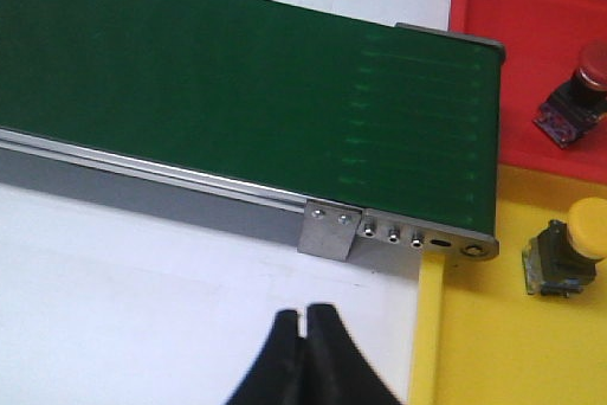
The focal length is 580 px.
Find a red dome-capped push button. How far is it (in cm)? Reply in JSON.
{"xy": [605, 64], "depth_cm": 39.3}
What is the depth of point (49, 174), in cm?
40.8
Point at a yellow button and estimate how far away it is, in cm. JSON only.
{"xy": [600, 227], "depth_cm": 33.2}
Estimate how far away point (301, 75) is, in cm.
37.9
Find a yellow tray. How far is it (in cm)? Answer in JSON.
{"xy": [555, 393], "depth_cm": 35.8}
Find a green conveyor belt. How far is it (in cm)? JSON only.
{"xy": [50, 46], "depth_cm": 37.2}
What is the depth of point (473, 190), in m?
0.347
